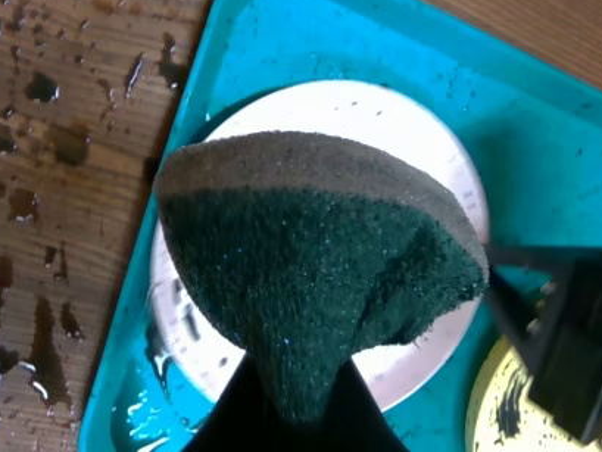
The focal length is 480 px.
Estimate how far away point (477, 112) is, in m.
0.291
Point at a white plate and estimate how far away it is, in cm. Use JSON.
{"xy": [359, 112], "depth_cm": 25.9}
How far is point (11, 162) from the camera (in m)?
0.220
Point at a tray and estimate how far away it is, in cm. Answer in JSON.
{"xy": [311, 22], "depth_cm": 25.3}
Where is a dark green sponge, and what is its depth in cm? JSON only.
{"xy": [324, 243], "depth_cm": 6.9}
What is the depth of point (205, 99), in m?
0.238
